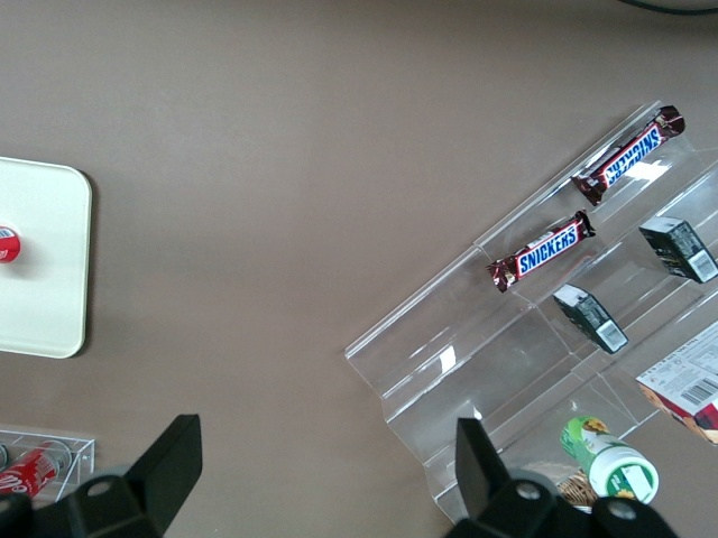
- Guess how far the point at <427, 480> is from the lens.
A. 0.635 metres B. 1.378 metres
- A. 0.635 metres
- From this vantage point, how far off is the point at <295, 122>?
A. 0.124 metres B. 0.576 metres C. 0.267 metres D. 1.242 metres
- B. 0.576 metres
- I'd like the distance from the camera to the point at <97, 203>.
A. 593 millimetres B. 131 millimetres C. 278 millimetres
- A. 593 millimetres
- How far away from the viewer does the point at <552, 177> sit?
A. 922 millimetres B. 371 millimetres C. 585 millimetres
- C. 585 millimetres
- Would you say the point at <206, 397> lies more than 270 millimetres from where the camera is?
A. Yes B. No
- A. Yes
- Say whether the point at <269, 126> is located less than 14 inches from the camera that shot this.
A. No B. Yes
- A. No
